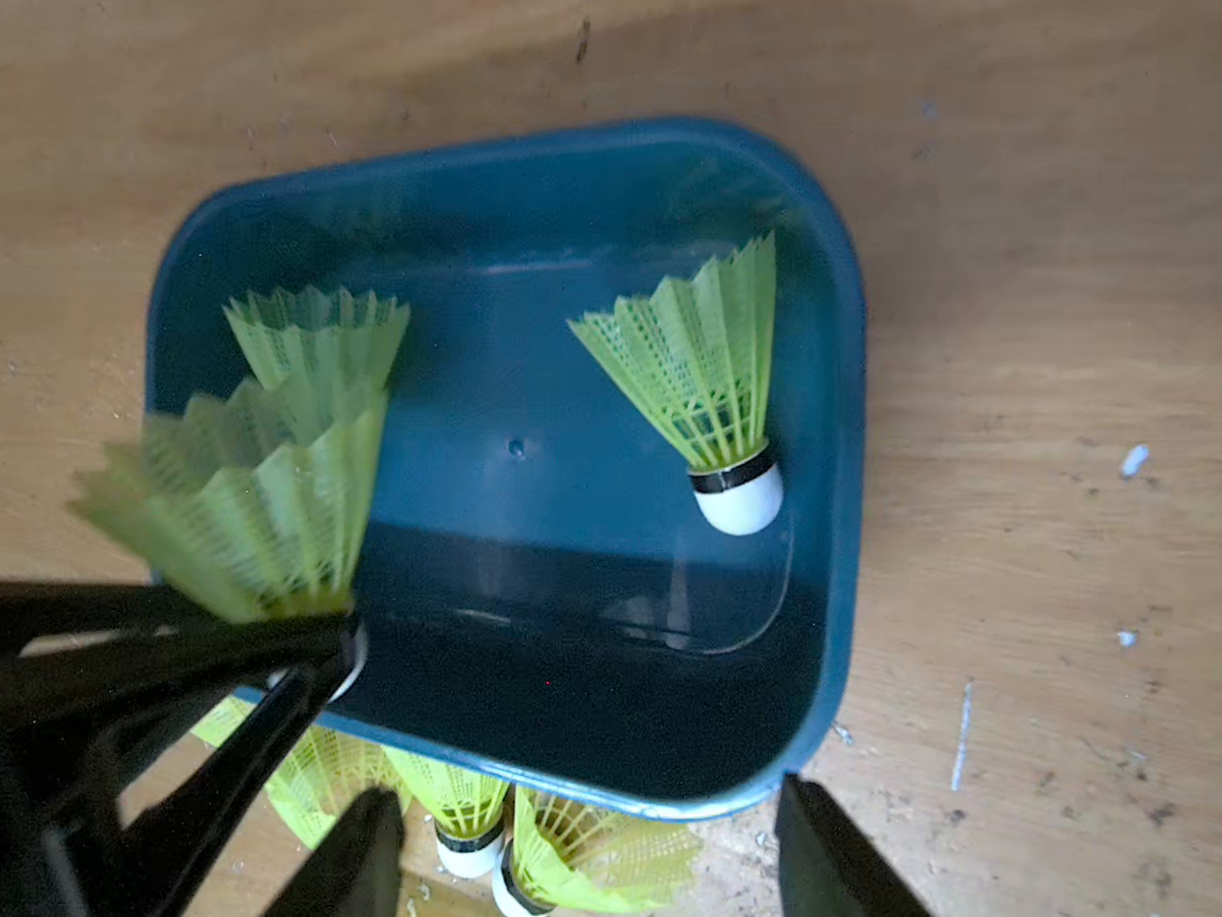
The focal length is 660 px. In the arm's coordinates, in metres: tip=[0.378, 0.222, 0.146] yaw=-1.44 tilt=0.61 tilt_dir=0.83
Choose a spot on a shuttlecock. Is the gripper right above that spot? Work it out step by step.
Shuttlecock: at (250, 516)
Spot straight below the gripper: (734, 613)
Error right in the picture: about -0.087 m
Error up in the picture: about 0.035 m
Picture right, in the arm's axes = (cos(yaw), sin(yaw)) = (cos(-1.44), sin(-1.44)) = (0.130, -0.991)
Picture up, in the arm's axes = (-sin(yaw), cos(yaw)) = (0.991, 0.130)
Move = error right * picture right + error up * picture up = -0.087 * (0.130, -0.991) + 0.035 * (0.991, 0.130) = (0.023, 0.091) m
Goal = tip + move = (0.378, 0.222) + (0.023, 0.091) = (0.401, 0.313) m
Distance to move = sqrt(0.023^2 + 0.091^2) = 0.094 m
Lined up (within 0.02 m)? 0.094 >= 0.02, so no
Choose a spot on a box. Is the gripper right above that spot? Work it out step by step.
Box: at (847, 474)
Spot straight below the gripper: (734, 613)
Error right in the picture: about 0.035 m
Error up in the picture: about 0.045 m
Picture right, in the arm's axes = (cos(yaw), sin(yaw)) = (cos(-1.44), sin(-1.44)) = (0.130, -0.991)
Picture up, in the arm's axes = (-sin(yaw), cos(yaw)) = (0.991, 0.130)
Move = error right * picture right + error up * picture up = 0.035 * (0.130, -0.991) + 0.045 * (0.991, 0.130) = (0.049, -0.029) m
Goal = tip + move = (0.378, 0.222) + (0.049, -0.029) = (0.427, 0.193) m
Distance to move = sqrt(0.049^2 + (-0.029)^2) = 0.057 m
Lined up (within 0.02 m)? 0.057 >= 0.02, so no
